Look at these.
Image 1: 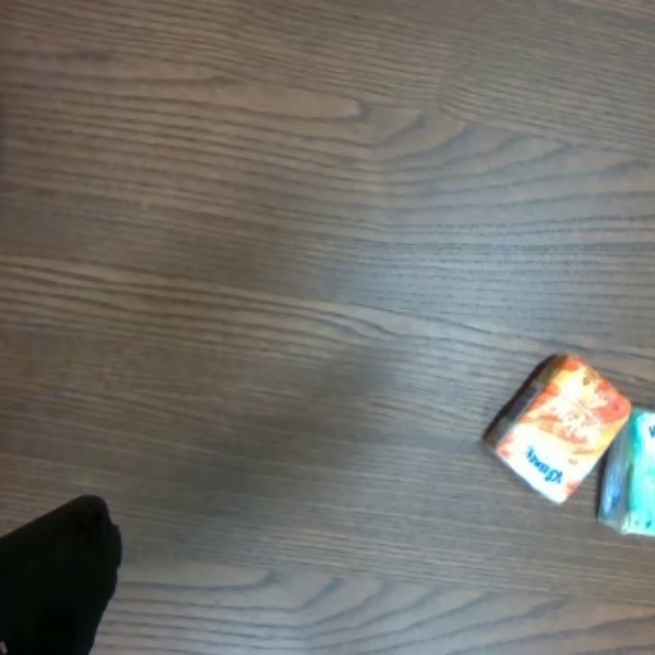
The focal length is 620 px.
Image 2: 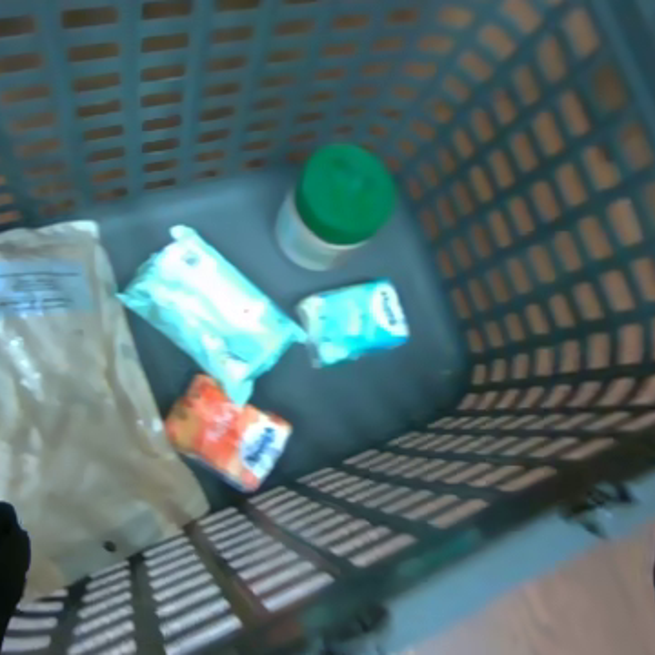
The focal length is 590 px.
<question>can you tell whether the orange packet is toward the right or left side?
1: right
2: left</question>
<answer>2</answer>
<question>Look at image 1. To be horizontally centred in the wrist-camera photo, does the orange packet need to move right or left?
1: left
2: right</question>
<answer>1</answer>
